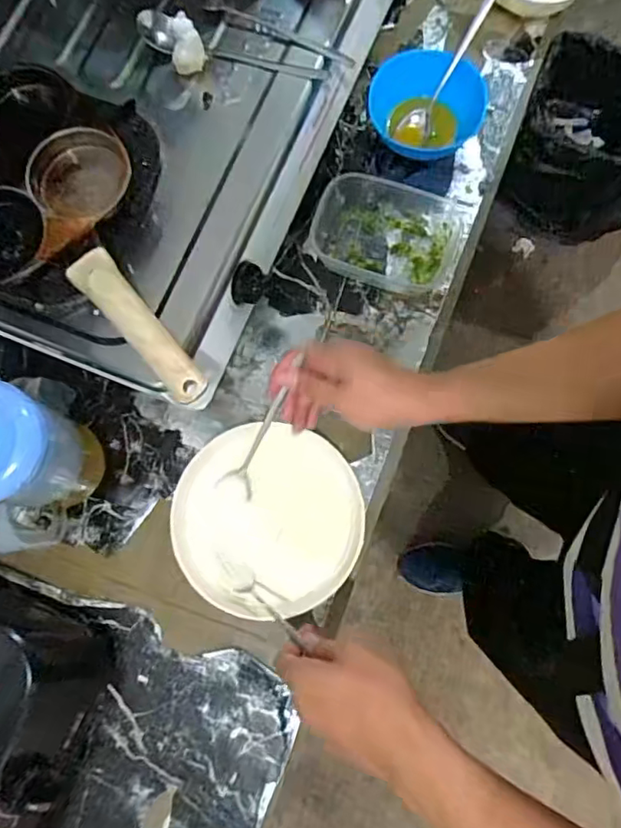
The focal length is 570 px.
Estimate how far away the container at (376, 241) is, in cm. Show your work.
Edge pixels: (314, 212), (455, 256)
True size ≈ 16.7 cm
Size in the image = sqrt((455 - 314)^2 + (256 - 212)^2) = 148 px
Distance from the camera = focal length * true size / size in the image = 570 * 16.7 / 148 = 64.3 cm
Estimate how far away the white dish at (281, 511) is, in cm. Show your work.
Edge pixels: (260, 424), (260, 621)
True size ≈ 20.1 cm
Size in the image = 621 - 424 = 197 px
Distance from the camera = focal length * true size / size in the image = 570 * 20.1 / 197 = 58.2 cm
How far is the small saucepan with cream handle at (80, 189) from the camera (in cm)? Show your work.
Edge pixels: (80, 127), (176, 401)
True size ≈ 24.3 cm
Size in the image = sqrt((176 - 80)^2 + (401 - 127)^2) = 290 px
Distance from the camera = focal length * true size / size in the image = 570 * 24.3 / 290 = 47.8 cm
